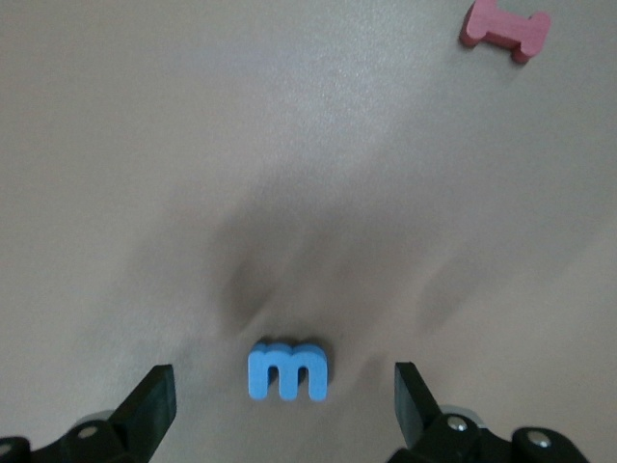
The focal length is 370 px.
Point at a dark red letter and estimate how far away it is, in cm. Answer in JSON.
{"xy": [506, 27], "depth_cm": 15.0}
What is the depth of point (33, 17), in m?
0.160
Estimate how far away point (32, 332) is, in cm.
18.1
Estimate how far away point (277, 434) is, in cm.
18.7
